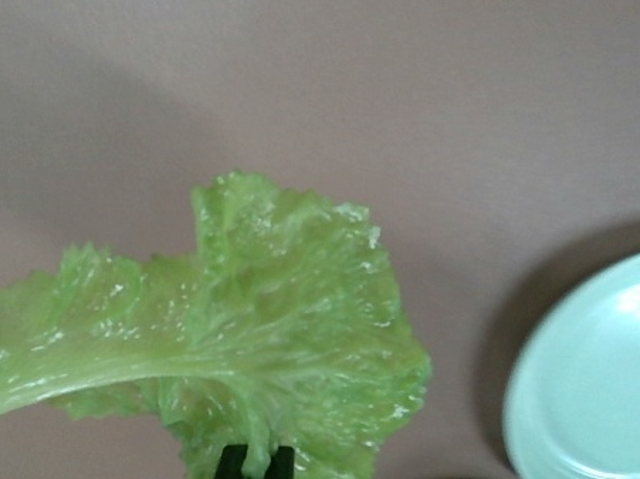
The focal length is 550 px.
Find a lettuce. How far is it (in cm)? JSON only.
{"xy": [216, 336], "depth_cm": 13.7}
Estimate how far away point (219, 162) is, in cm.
30.4
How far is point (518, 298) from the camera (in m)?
0.329
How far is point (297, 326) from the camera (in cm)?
13.9
